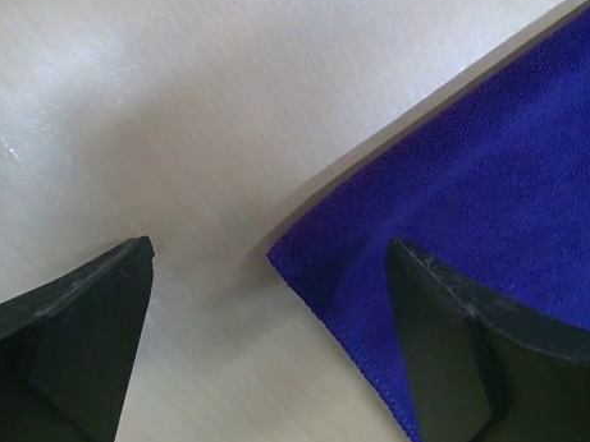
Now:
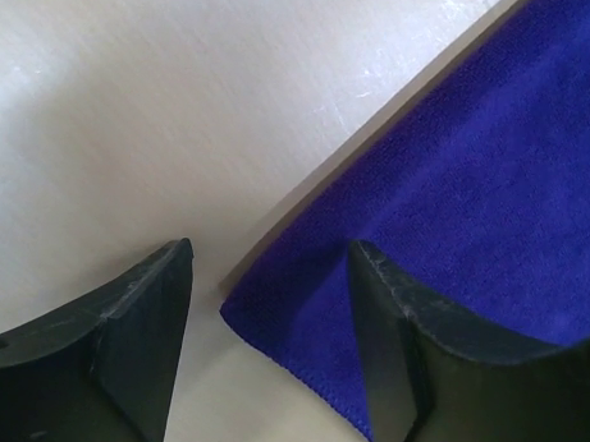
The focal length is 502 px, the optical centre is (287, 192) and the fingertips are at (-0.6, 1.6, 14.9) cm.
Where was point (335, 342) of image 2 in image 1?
[373, 307]
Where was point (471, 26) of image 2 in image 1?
[550, 10]
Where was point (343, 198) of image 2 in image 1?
[401, 160]
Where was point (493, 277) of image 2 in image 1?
[540, 270]
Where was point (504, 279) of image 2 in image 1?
[552, 274]
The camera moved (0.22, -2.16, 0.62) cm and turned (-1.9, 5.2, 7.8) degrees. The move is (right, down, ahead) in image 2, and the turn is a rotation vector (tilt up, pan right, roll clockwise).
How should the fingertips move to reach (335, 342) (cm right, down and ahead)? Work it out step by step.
Same point in image 1: (373, 307)
Lens distortion: small
With the camera's turn undone = (373, 307) rotated by (1.9, -5.2, -7.8) degrees = (340, 279)
Parallax in y = 279 - 342 = -63 px
Pixels from centre = 279 - 192 = 87 px
Depth = (focal length * move down - pixels from centre * move ahead) / parallax = (502 * (-2.16) - 87 * 0.62) / (-63) = (-1084.32 - 53.94) / (-63) = -1138.26 / (-63) = 18.1 cm
Right of the camera = (x - centre x) * depth / focal length = (335 - 287) * 18.1 / 502 = 1.7 cm
Down from the camera = (y - centre y) * depth / focal length = (342 - 192) * 18.1 / 502 = 5.4 cm
From the fingertips = (right, down, depth) - fingertips = (1.7, 5.4, 18.1) - (-0.6, 1.6, 14.9) = (2.3, 3.8, 3.2) cm
Between the fingers? no
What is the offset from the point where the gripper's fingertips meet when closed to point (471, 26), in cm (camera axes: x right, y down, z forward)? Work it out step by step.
Same point in image 1: (550, 10)
Lens distortion: small
With the camera's turn undone = (550, 10) rotated by (1.9, -5.2, -7.8) degrees = (471, -32)
Parallax in y = -32 - 26 = -58 px
Pixels from centre = -32 - 192 = -224 px
Depth = (focal length * move down - pixels from centre * move ahead) / parallax = (502 * (-2.16) - (-224) * 0.62) / (-58) = (-1084.32 - (-138.88)) / (-58) = -945.44 / (-58) = 16.3 cm
Right of the camera = (x - centre x) * depth / focal length = (471 - 287) * 16.3 / 502 = 6.0 cm
Down from the camera = (y - centre y) * depth / focal length = (26 - 192) * 16.3 / 502 = -5.4 cm
From the fingertips = (right, down, depth) - fingertips = (6.0, -5.4, 16.3) - (-0.6, 1.6, 14.9) = (6.6, -7.0, 1.4) cm
Between the fingers? no
